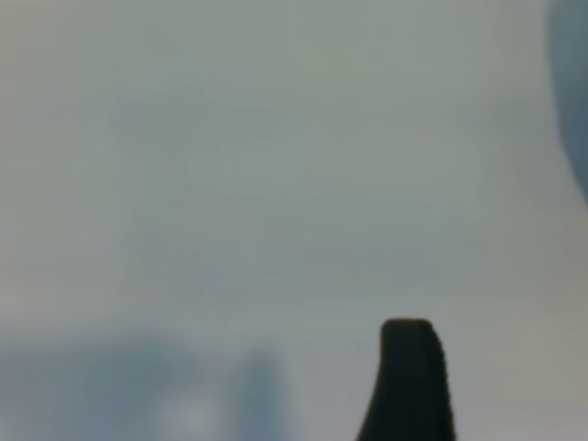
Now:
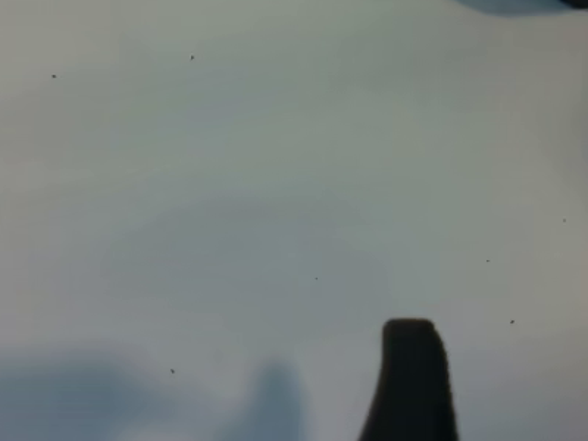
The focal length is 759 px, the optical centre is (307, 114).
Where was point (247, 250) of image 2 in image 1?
out of view
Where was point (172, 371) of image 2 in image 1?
out of view
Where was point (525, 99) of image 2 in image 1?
out of view
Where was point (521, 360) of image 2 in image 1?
out of view
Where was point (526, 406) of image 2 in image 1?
out of view
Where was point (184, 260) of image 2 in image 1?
out of view
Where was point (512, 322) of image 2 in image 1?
out of view
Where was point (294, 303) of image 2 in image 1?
out of view
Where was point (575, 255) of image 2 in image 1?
out of view
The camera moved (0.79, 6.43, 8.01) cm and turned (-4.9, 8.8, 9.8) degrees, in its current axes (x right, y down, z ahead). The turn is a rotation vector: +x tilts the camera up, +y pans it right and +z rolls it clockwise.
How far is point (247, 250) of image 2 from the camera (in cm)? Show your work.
Same point in image 1: out of view, so can't triangulate
Estimated depth ≈ 9.1 cm
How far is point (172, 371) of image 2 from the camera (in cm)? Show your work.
Same point in image 1: out of view, so can't triangulate
Estimated depth ≈ 8.6 cm
